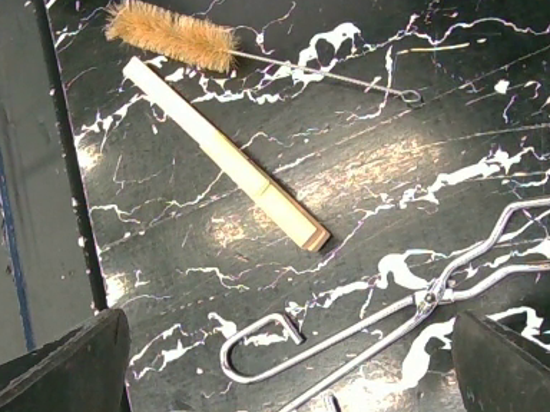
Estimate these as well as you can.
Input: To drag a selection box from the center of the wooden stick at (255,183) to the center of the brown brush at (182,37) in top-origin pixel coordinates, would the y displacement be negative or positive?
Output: negative
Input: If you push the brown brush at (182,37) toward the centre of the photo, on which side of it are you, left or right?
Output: left
